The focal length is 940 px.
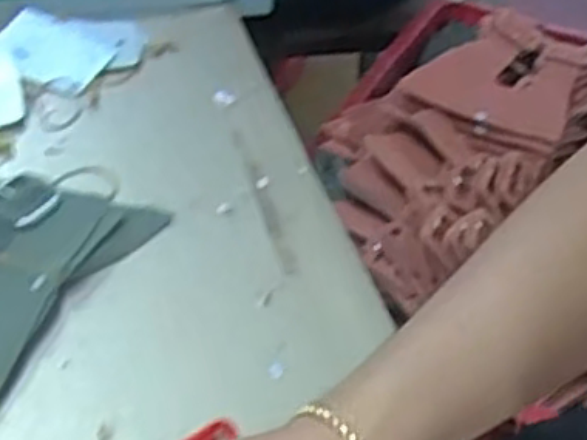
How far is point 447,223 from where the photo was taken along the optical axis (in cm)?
77.0

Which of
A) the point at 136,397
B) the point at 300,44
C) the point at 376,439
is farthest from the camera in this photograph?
the point at 300,44

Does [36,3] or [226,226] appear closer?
[226,226]

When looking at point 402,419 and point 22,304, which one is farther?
point 22,304

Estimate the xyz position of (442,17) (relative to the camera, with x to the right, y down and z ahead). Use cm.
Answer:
(18.0, -24.4, 112.8)

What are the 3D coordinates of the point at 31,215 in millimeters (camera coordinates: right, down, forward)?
(-166, -3, 591)

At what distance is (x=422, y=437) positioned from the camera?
360mm

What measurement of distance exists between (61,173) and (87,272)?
94mm

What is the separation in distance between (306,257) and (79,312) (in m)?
0.146

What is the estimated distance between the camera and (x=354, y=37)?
4.059ft

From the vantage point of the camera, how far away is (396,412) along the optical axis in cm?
35.4

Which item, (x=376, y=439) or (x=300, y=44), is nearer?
(x=376, y=439)

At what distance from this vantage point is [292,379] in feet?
1.740

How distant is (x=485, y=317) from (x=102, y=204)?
31.0 cm

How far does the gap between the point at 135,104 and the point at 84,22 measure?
0.105 metres

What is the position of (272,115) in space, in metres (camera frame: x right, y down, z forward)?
(-0.016, -0.079, 0.703)

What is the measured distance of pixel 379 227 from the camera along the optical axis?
815 millimetres

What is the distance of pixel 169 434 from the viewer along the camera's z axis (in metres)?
0.498

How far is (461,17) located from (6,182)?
70.1cm

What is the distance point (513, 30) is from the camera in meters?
0.884

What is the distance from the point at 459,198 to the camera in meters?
0.791

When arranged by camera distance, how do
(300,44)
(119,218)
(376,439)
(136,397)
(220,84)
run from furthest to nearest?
(300,44) → (220,84) → (119,218) → (136,397) → (376,439)

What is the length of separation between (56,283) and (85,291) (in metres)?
0.018
